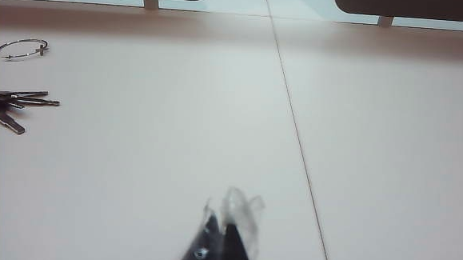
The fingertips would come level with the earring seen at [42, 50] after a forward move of 35 cm.
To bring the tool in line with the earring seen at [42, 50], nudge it left.
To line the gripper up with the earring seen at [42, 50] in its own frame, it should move 26 cm left and 10 cm down.
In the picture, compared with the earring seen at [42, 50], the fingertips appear lower.
